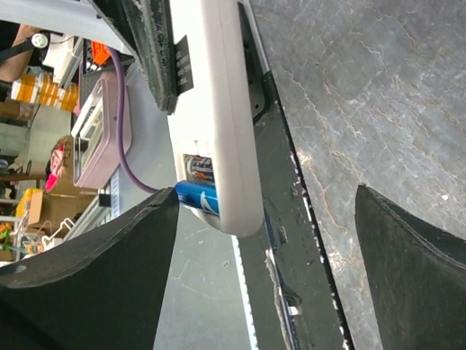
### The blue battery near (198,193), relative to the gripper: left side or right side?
left

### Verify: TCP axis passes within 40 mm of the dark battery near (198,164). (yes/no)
yes

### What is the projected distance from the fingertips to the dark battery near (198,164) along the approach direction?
7 mm

